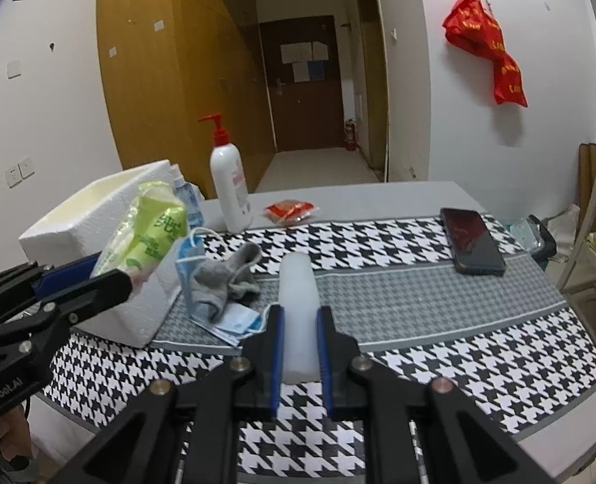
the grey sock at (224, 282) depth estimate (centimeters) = 27
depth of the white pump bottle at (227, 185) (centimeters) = 40
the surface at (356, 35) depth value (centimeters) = 230
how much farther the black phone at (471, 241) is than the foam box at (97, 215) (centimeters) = 13
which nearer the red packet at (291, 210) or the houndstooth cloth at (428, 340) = houndstooth cloth
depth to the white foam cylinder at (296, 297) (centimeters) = 13
